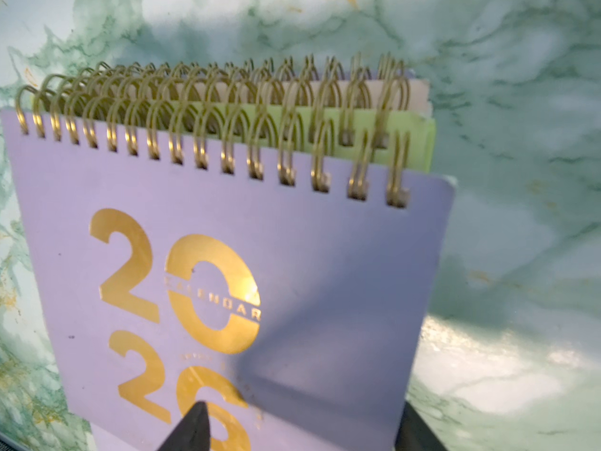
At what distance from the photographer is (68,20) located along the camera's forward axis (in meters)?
0.164

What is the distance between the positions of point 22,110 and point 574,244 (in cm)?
18.3

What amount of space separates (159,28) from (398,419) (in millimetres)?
169

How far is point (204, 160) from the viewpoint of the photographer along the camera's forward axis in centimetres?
8.3

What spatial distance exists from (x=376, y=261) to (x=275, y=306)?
30 millimetres

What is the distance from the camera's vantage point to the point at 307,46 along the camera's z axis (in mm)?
121

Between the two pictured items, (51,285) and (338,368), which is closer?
(338,368)

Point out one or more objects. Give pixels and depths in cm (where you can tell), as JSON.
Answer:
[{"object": "yellow-green calendar", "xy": [411, 135]}, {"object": "top cover", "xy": [213, 254], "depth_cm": 8.9}, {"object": "gold rings", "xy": [213, 121]}]

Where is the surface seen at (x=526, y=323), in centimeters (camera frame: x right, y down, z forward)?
(7.7, 3.2, 11.1)

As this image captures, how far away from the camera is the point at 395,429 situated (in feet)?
0.270

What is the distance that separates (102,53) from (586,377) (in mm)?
238

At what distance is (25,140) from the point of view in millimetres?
107

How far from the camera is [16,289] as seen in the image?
247 mm

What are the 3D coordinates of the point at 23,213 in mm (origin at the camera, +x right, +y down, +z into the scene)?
(-106, -4, 119)

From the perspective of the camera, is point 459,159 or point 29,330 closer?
point 459,159

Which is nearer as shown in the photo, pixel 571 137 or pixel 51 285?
pixel 571 137

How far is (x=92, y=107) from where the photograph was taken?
0.323 feet

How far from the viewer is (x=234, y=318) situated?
0.092 meters
